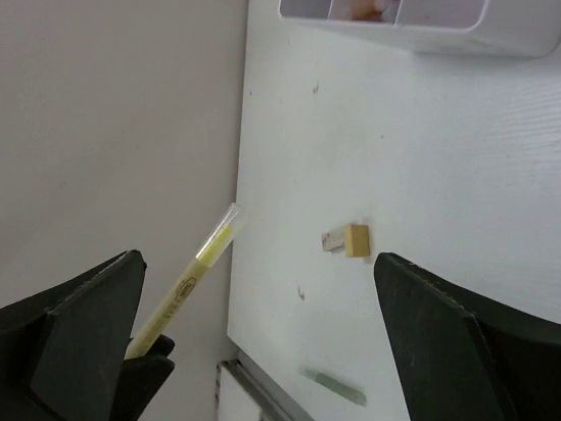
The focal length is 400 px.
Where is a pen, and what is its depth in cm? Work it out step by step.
Pixel: (189, 278)
Edges: (131, 359), (238, 212)
Size in pixels = √((238 − 131)² + (359 − 212)²) = 182 px
Real size ≈ 10.8 cm
Depth = focal length × real size ÷ size in pixels = 400 × 10.8 ÷ 182 = 23.7 cm
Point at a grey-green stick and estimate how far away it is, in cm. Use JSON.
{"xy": [337, 388], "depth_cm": 43.0}
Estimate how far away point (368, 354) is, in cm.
39.7
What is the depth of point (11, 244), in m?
0.645
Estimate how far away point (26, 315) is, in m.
0.086
